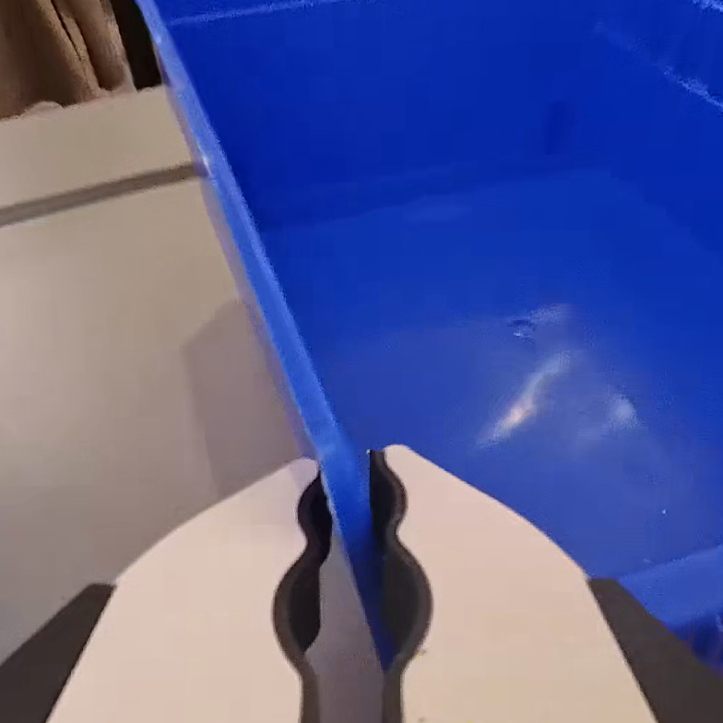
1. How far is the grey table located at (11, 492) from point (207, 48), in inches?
7.5 in
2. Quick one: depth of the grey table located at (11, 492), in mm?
280 mm
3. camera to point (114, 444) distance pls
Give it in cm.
29.8 cm
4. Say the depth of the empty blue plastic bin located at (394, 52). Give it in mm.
347 mm
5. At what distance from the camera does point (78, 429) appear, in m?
0.308 m
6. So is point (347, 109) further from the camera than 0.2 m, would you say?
yes
